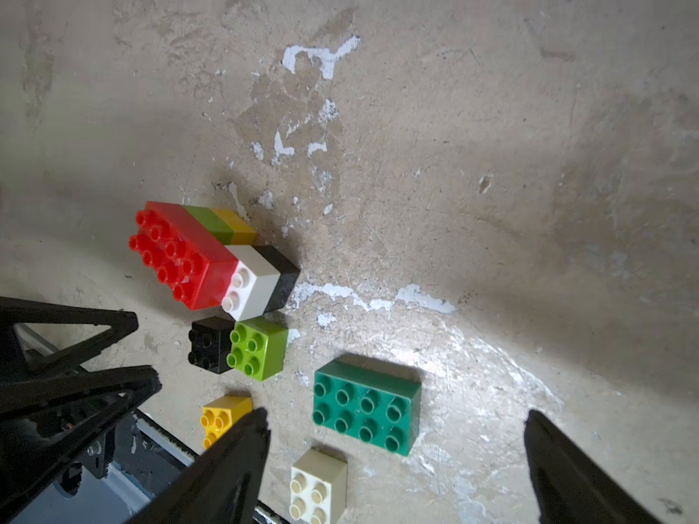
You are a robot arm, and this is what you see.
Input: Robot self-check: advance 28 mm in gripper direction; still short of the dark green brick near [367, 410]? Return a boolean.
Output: True
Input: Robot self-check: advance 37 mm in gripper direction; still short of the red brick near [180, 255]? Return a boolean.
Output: True
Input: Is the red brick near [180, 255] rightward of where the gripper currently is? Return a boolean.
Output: False
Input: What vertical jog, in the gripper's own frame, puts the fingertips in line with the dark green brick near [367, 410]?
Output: 56 mm down
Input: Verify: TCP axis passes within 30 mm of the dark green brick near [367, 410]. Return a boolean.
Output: False
